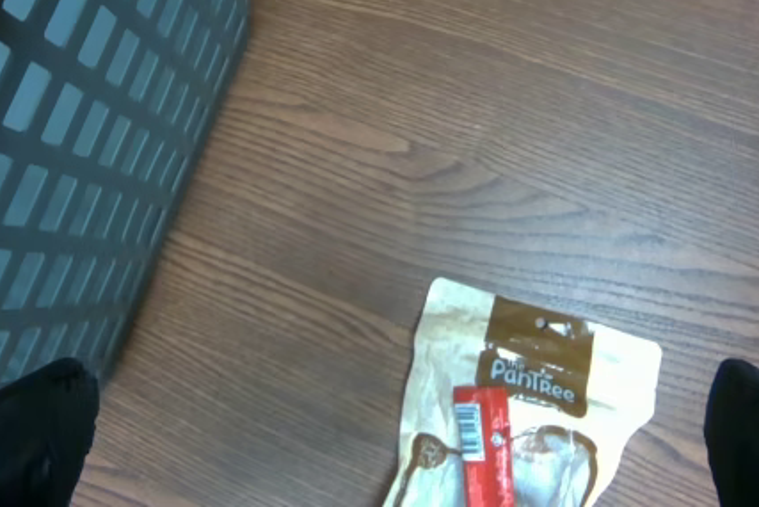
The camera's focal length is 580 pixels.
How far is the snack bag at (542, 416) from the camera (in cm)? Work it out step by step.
Physical size: about 14.6 cm
Endpoints: (405, 391), (632, 433)
Size in pixels = sqrt((632 - 405)^2 + (433 - 391)^2) = 231 px
Depth = focal length * physical size / size in pixels = 580 * 14.6 / 231 = 36.7 cm
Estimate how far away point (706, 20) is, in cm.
42.0
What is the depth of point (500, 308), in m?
0.389
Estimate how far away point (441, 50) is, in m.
0.430
